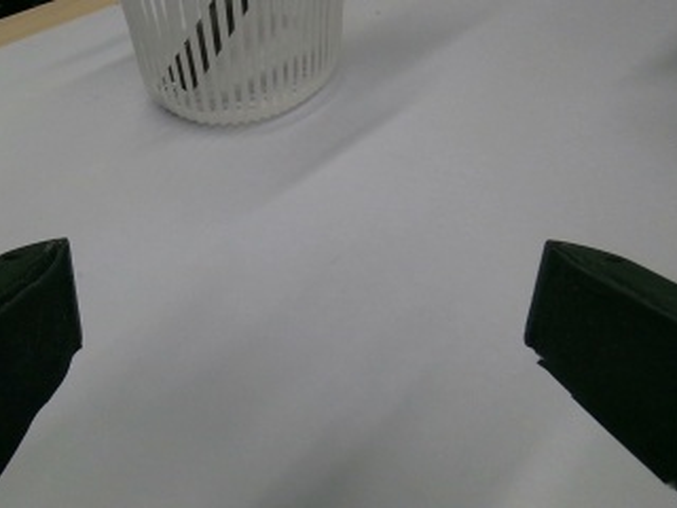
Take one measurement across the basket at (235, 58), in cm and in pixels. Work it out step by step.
Actual size: about 11.6 cm
Opposite edges: (138, 62), (337, 62)
Apparent size = 337 - 138 = 199 px
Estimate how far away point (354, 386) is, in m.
0.165
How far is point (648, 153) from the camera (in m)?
0.241
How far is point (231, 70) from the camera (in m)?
0.232
